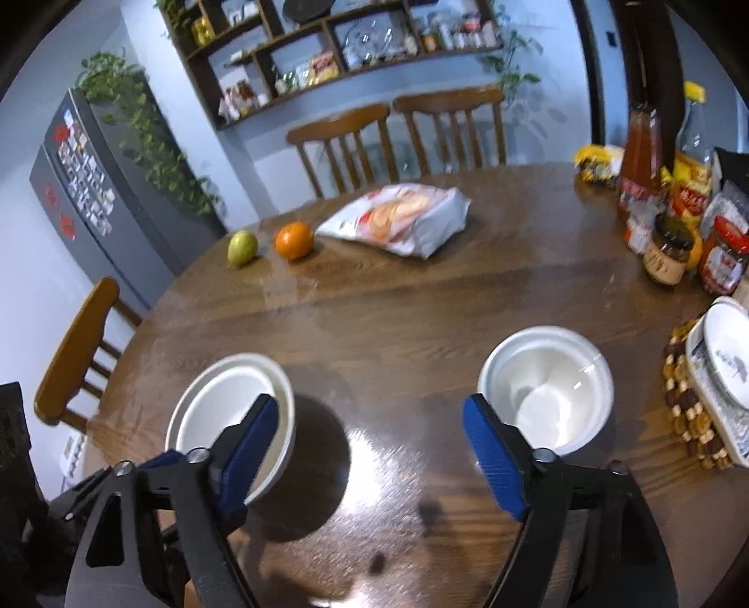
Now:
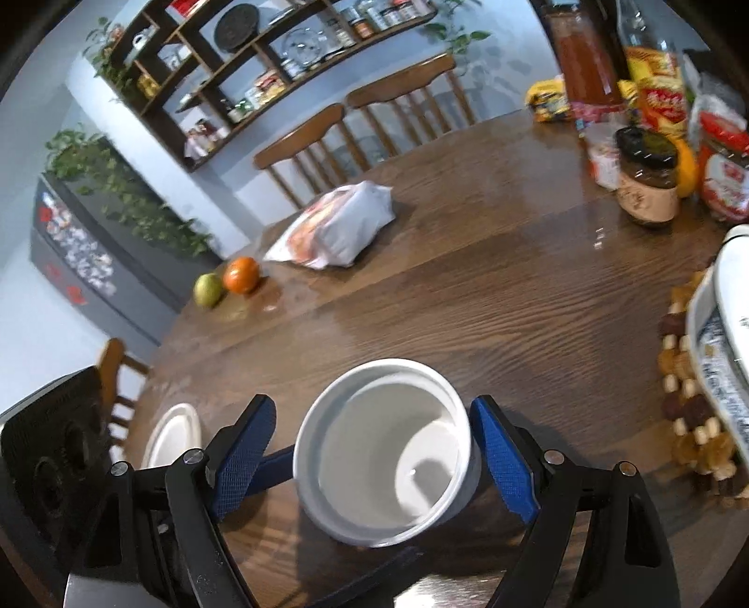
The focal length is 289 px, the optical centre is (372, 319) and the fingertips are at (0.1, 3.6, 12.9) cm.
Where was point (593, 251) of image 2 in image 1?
[619, 293]
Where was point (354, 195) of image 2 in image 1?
[448, 197]
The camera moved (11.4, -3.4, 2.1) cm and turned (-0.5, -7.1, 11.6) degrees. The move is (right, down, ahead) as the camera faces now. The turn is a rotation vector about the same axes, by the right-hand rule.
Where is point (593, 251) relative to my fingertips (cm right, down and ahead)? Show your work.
Same point in image 1: (619, 293)
Lens distortion: too large to triangulate
Depth by eye: about 16.6 cm
Right of the camera: about 16.7 cm
Down from the camera: about -5.2 cm
From the fingertips = (right, down, depth) - fingertips = (16.7, -5.2, 16.6) - (0.1, 3.6, 12.9) = (16.6, -8.8, 3.7) cm
Is that point where the fingertips would close? no
